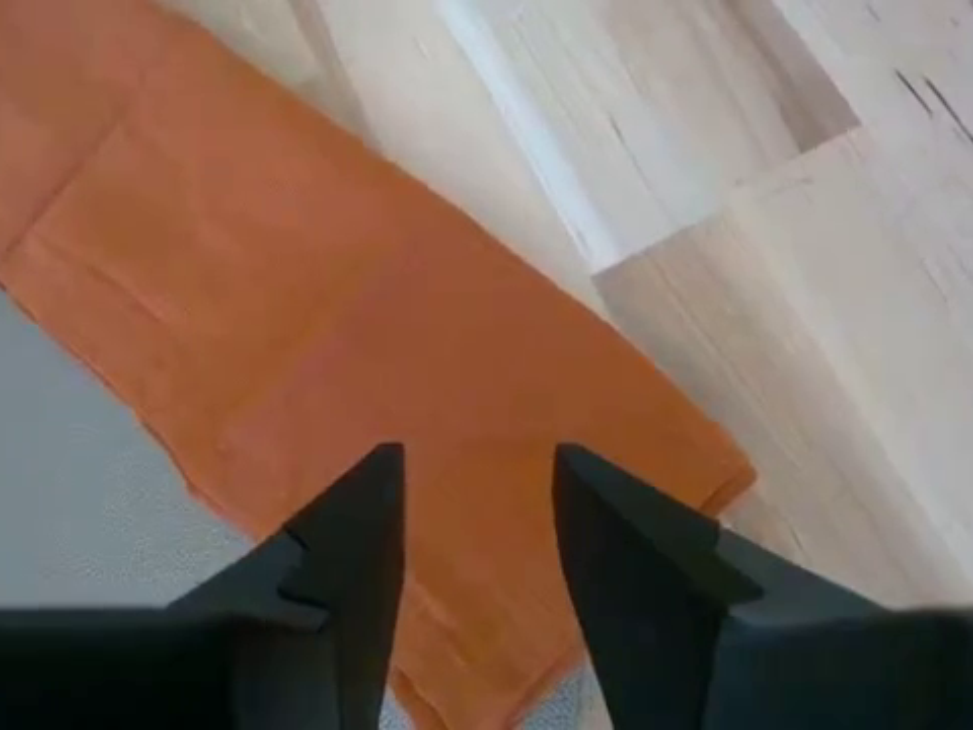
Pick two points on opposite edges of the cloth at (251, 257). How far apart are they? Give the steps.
True span ≈ 11.2 cm
Endpoints: (117, 392), (362, 147)
Span in pixels = √((362 - 117)² + (392 - 147)²) = 346 px
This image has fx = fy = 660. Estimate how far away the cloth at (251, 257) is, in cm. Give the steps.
Depth = focal length · true span / span in pixels = 660 · 11.2 / 346 = 21.4 cm
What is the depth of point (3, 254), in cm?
23.0
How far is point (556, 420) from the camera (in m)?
0.182
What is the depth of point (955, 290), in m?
0.176
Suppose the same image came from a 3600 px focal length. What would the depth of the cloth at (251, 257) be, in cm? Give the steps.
Depth = focal length · true span / span in pixels = 3600 · 11.2 / 346 = 116.5 cm
